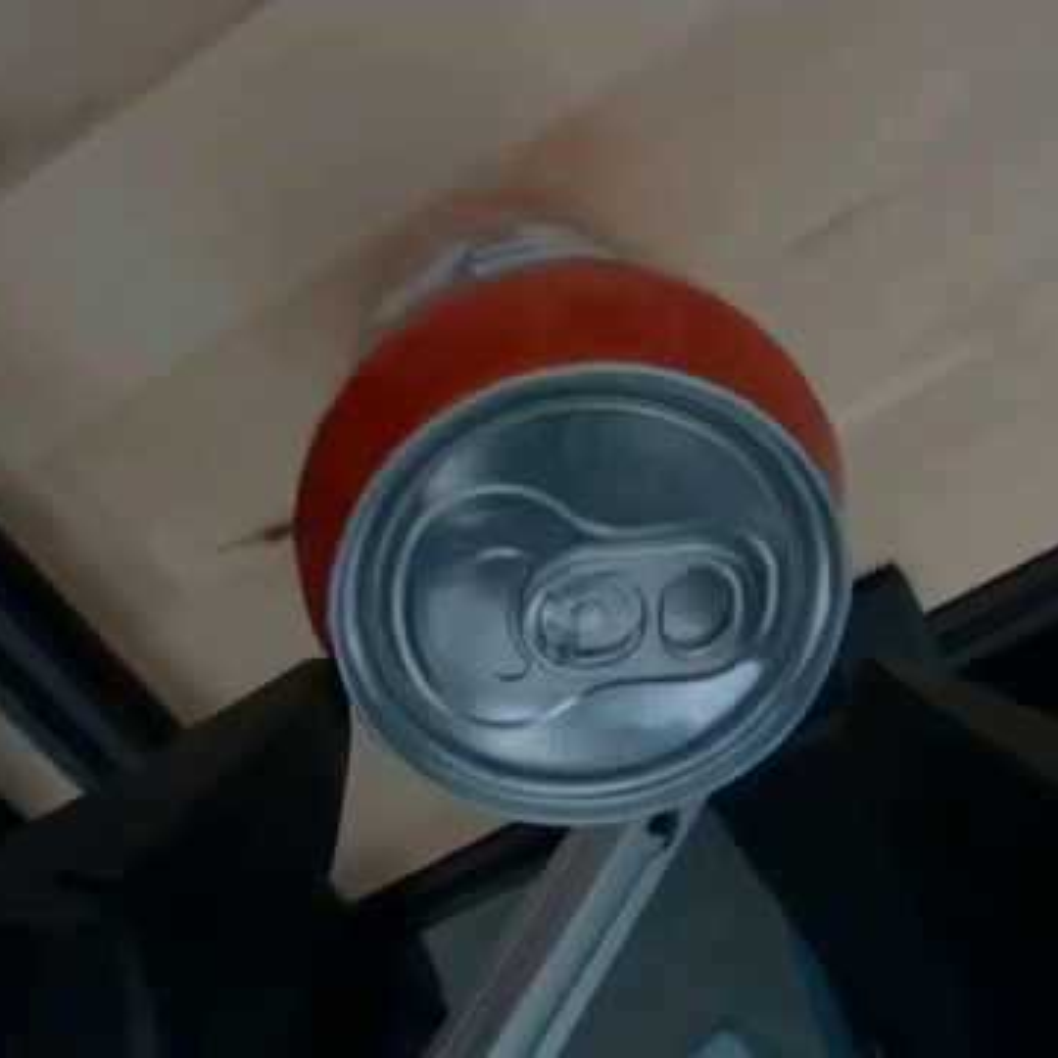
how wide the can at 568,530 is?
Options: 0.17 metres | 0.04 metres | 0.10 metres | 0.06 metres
0.06 metres

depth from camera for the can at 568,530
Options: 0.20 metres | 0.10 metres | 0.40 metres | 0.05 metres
0.10 metres

